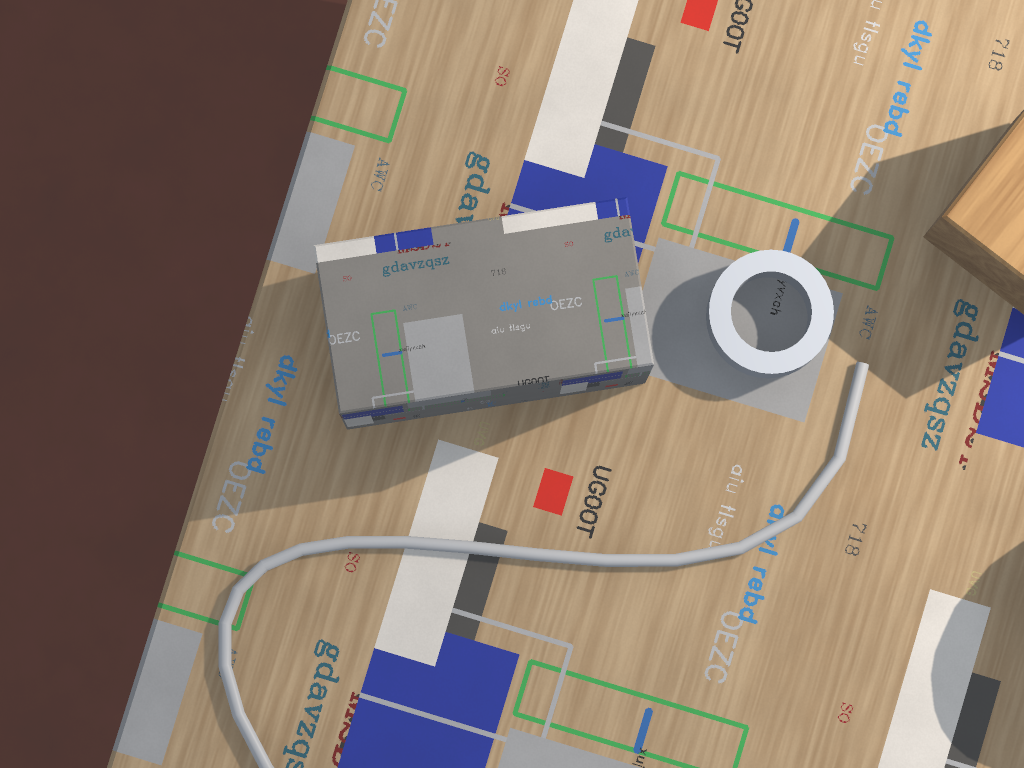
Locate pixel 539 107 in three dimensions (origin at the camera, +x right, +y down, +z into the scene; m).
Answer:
(0.011, -0.111, 1.390)

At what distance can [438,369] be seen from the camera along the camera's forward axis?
1.302 m

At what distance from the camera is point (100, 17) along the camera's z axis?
7.648ft

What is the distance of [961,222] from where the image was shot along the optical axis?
4.353 feet

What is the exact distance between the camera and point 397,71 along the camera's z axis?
1391 millimetres

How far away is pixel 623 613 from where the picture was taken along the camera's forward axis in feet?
4.499

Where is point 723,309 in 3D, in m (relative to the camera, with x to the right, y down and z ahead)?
(0.083, -0.029, 1.364)

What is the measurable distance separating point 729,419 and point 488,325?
0.416 ft

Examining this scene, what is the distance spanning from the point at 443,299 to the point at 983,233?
0.687 feet

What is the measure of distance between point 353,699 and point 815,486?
0.661ft

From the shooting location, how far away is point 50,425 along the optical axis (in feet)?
7.564

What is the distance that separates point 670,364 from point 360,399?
14.5 centimetres

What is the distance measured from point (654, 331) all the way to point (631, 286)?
79mm

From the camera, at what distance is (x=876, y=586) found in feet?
4.505

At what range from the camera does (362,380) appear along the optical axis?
1301 mm

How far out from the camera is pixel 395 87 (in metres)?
1.390

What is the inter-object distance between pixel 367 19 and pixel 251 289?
933 millimetres

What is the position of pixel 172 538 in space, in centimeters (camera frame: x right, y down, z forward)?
(-22.6, 10.3, 229.9)
